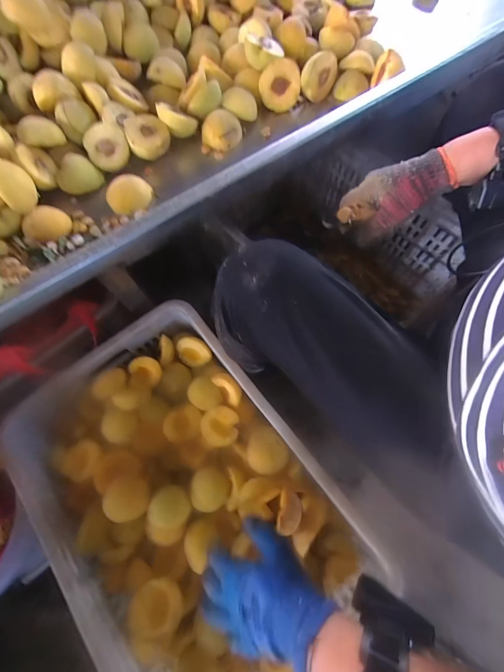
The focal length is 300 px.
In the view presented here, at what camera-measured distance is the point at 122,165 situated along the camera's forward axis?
45.0cm

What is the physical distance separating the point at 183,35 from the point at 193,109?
0.709 ft

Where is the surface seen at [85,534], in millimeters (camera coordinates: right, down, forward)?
(-241, 287, 437)

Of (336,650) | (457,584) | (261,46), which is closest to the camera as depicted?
(336,650)

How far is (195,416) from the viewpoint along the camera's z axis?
19.95 inches

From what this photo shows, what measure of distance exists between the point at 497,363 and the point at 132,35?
2.436ft

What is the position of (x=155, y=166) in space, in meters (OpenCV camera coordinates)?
(-0.154, -0.270, 0.484)

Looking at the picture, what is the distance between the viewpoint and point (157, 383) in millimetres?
522

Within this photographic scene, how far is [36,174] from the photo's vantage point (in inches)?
16.31

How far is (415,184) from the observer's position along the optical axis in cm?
35.7

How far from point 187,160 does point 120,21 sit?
26.8cm

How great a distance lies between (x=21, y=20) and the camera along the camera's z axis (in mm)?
438

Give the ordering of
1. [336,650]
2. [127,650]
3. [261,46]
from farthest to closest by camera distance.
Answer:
[261,46] → [127,650] → [336,650]

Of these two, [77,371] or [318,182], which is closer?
[77,371]

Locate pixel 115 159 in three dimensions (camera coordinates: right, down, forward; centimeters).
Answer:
(-20.0, -25.7, 44.2)

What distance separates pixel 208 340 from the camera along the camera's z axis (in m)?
0.493

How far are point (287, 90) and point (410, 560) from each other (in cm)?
91.0

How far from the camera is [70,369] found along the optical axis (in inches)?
19.29

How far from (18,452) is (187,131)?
0.558 meters

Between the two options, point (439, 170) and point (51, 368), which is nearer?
point (439, 170)

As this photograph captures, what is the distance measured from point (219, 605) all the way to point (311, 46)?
850mm

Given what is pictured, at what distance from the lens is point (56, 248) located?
40.5 cm
